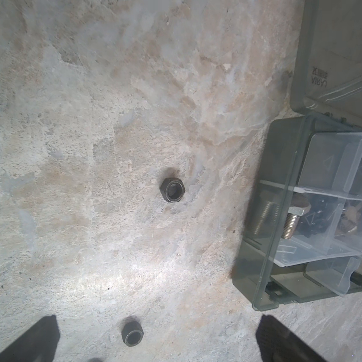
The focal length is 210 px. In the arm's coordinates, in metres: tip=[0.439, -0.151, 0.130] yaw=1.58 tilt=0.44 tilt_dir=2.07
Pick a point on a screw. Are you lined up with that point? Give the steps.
Screw: at (292, 222)
Spot straight below the gripper: (106, 228)
Offset right in the picture ~ 0.208 m
Offset up in the picture ~ -0.013 m (measured in the arm's xy plane; from this camera angle, the point appears above the landing spot)
Picture right, in the arm's axes = (cos(yaw), sin(yaw)) = (cos(1.58), sin(1.58)) = (-0.009, 1.000)
Picture up, in the arm's axes = (-sin(yaw), cos(yaw)) = (-1.000, -0.009)
Move = offset right * picture right + offset up * picture up = 0.208 * (-0.009, 1.000) + (-0.013) * (-1.000, -0.009) = (0.011, 0.208) m
Goal = tip + move = (0.439, -0.151) + (0.011, 0.208) = (0.450, 0.057) m
Length of the move = sqrt(0.011**2 + 0.208**2) = 0.208 m
Lined up (within 0.02 m)? 0.208 >= 0.02, so no
